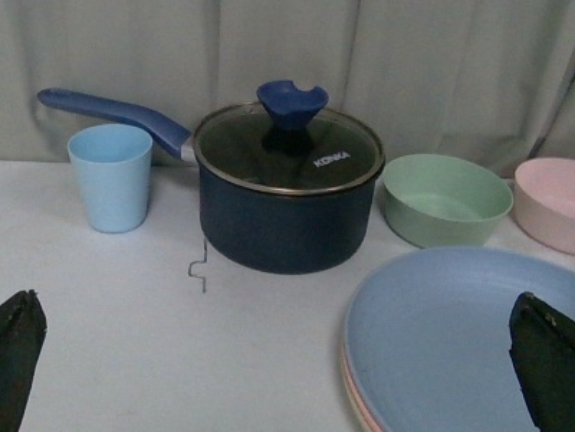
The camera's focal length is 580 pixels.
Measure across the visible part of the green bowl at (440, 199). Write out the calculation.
True size ≈ 11.7 cm
Edges: (381, 200), (512, 200)
Size in pixels = 512 − 381 = 131 px
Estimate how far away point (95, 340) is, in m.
0.431
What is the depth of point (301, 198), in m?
0.446
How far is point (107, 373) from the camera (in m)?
0.404
